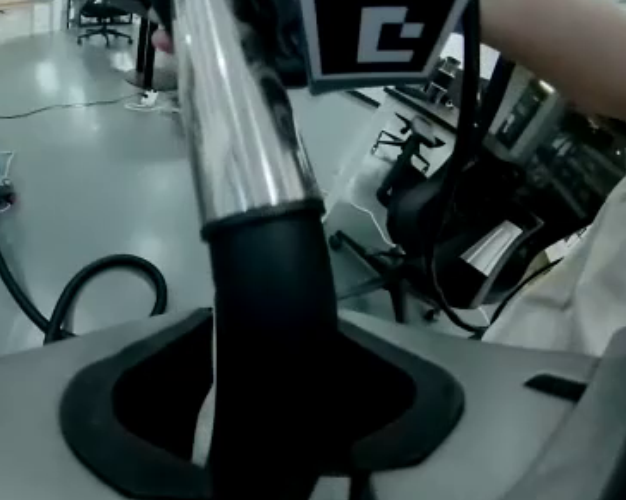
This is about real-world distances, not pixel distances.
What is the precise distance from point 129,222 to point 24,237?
0.448 meters

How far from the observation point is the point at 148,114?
1.408m

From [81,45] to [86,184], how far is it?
261.5cm

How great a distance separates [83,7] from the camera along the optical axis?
1334mm

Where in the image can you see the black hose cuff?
(267,332)

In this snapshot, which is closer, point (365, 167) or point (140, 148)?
point (140, 148)

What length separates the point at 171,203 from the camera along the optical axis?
1.102 m

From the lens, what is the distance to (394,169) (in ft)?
3.041

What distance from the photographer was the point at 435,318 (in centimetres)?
137.2

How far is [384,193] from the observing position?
3.182 ft

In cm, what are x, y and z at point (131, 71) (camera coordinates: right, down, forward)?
(-166.3, -160.3, 165.0)

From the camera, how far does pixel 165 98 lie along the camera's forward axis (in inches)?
62.89

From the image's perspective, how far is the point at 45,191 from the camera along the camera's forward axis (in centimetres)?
78.7

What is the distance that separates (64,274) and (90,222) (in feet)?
0.851

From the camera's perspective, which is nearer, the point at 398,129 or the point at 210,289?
the point at 210,289

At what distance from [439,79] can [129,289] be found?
1724 mm

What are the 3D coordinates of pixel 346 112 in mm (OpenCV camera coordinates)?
(472, -1694, 2981)

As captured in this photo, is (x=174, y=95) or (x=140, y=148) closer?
(x=140, y=148)
